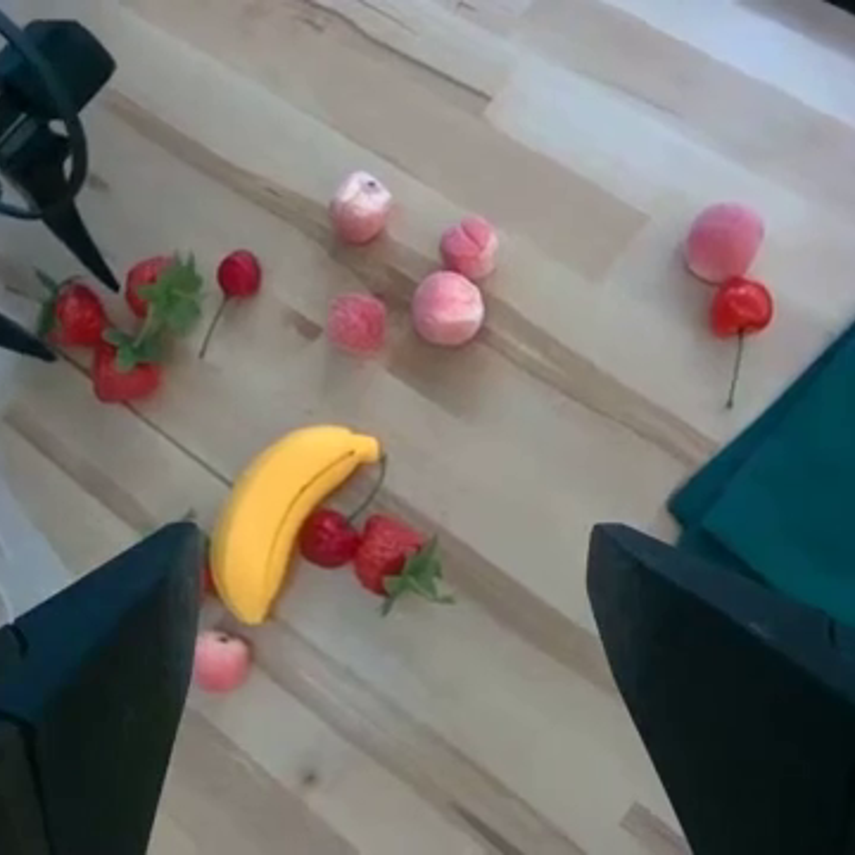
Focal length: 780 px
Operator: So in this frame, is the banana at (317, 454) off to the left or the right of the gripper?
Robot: left
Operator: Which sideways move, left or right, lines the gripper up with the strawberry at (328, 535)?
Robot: left
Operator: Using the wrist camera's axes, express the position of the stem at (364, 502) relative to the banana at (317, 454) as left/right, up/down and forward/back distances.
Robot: 2.1 centimeters right, 2.2 centimeters down, 2.0 centimeters forward
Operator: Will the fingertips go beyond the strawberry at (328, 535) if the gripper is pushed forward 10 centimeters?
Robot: no
